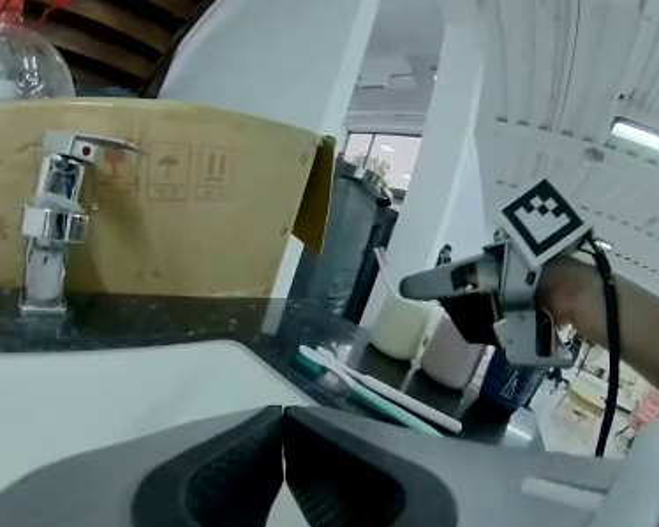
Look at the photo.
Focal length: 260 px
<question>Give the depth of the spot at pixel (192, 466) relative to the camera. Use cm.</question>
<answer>About 5.3 centimeters</answer>
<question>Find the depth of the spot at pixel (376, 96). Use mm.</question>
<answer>About 4190 millimeters</answer>
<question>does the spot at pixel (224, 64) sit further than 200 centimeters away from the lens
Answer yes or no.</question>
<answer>No</answer>
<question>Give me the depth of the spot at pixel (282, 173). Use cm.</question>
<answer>About 38.6 centimeters</answer>
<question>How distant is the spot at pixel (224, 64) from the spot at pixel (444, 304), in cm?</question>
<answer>About 155.6 centimeters</answer>
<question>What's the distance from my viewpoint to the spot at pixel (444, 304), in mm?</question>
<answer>About 292 millimeters</answer>
